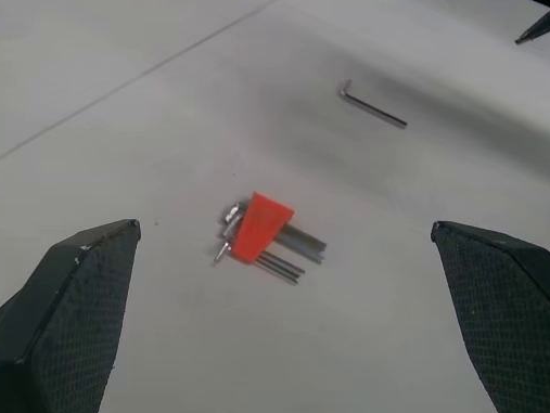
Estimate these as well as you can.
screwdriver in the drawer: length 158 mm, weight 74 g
- nearer the camera? point (296, 47) or the hex key holder at (261, 228)
= hex key holder at (261, 228)
- Point (296, 47) to point (514, 315), how far in inches? Digits only.
= 14.5
- how far is it the hex key holder at (261, 228) to point (472, 324)
Answer in inches. Digits only.
= 6.9
- Point (302, 285) and point (317, 97): distance in inches? Digits only.
= 7.1
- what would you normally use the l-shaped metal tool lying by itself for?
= it's used to tighten or loosen screws and bolts with hex sockets.
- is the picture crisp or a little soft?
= a little soft and blurry
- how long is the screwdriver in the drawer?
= 158 mm
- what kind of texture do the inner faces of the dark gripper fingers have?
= a fine grid-like texture
